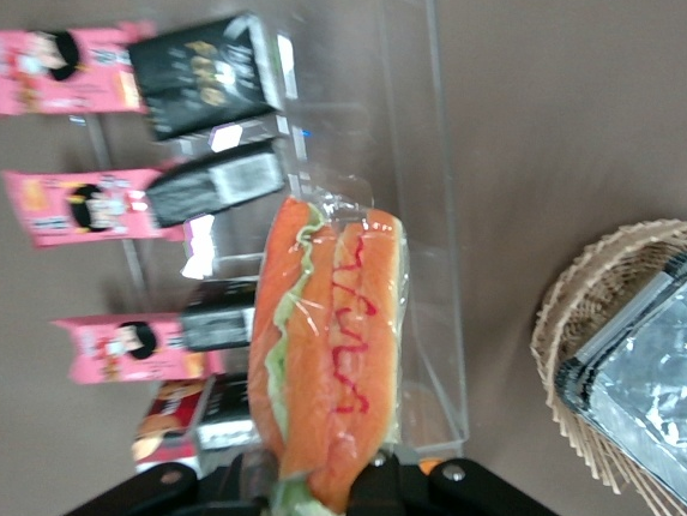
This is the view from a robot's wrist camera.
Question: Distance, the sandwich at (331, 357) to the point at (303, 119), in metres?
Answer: About 0.291 m.

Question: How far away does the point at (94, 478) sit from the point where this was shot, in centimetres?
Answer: About 46.3 cm.

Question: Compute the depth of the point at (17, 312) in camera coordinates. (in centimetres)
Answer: About 41.3 cm.

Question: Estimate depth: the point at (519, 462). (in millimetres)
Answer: About 471 mm.

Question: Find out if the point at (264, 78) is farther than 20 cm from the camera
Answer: Yes.

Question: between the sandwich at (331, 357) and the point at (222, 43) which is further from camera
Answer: The point at (222, 43).

